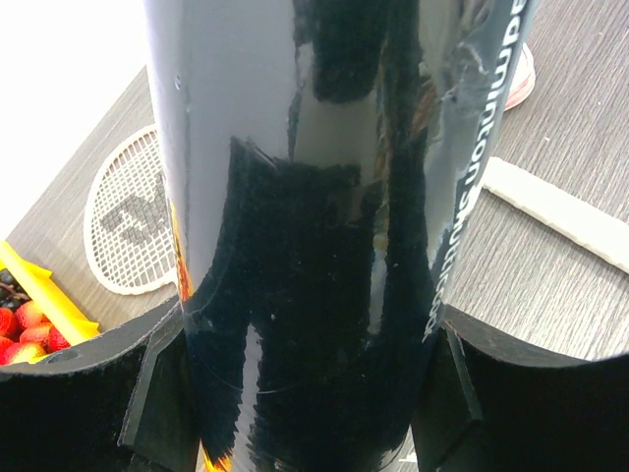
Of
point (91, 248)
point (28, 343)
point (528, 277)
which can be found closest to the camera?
point (528, 277)

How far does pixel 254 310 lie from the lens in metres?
0.07

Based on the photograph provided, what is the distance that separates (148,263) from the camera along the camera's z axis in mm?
418

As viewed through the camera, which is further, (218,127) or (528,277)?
(528,277)

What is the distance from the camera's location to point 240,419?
0.09 metres

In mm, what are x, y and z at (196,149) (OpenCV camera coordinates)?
(-19, -14, 61)

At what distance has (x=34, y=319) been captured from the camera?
1.354 ft

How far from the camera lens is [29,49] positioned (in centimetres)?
50.8

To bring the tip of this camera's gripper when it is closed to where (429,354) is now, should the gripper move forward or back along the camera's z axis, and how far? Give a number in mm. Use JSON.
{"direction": "back", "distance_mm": 58}

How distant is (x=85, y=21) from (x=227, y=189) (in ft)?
2.11

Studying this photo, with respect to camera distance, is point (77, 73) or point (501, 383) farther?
point (77, 73)

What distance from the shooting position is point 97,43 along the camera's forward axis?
0.56 meters

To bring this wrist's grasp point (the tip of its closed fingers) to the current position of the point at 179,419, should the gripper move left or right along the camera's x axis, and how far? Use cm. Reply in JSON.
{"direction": "left", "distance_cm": 3.2}

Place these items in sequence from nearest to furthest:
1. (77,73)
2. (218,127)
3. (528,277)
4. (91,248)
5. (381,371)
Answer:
(218,127) → (381,371) → (528,277) → (91,248) → (77,73)

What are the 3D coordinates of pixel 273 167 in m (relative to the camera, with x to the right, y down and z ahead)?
(-0.006, -0.011, 0.058)

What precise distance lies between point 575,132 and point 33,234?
643mm

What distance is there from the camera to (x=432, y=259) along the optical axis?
0.235ft

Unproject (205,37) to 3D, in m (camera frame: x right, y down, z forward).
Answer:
(-0.015, -0.027, 0.052)

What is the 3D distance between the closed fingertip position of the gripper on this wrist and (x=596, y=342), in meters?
0.22

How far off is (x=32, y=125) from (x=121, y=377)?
0.63 metres

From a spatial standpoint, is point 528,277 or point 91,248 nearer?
point 528,277

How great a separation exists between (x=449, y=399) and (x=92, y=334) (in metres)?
0.39

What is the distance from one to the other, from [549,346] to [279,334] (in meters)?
0.26

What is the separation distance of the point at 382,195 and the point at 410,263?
1.6cm

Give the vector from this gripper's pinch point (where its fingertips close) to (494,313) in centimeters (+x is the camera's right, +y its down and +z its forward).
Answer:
(13.4, 3.6, 13.0)

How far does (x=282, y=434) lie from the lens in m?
0.09

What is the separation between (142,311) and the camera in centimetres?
40.2
